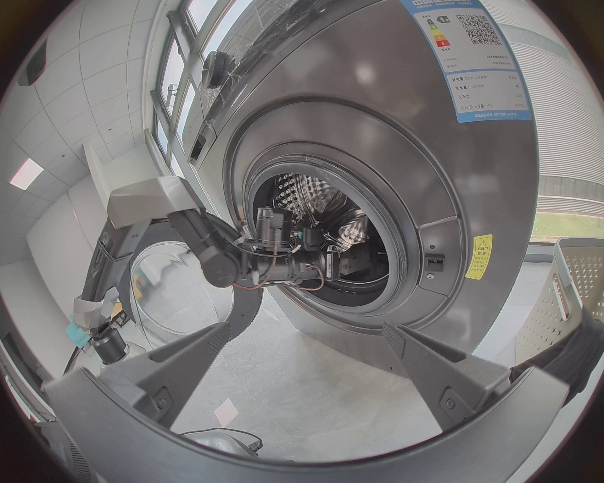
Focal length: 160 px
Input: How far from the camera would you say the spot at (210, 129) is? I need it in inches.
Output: The spot at (210, 129) sits about 9.2 in away.
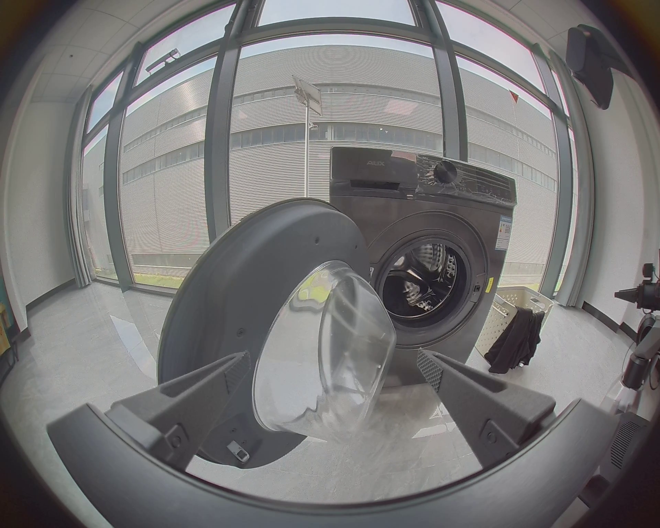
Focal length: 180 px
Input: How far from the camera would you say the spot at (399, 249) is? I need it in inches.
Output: The spot at (399, 249) sits about 17.9 in away.
